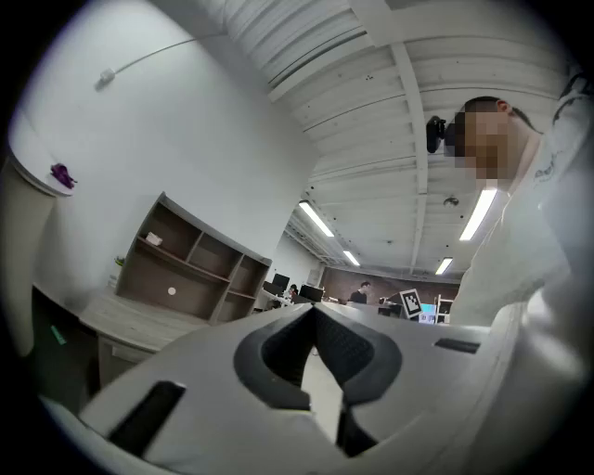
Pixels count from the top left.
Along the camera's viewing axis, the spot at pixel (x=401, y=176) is 162.7 cm out.
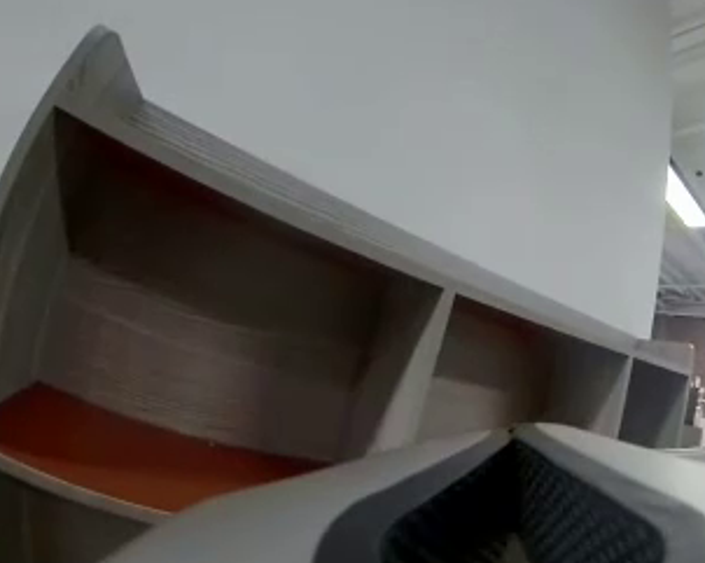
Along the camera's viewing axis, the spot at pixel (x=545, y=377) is 47.5 cm out.
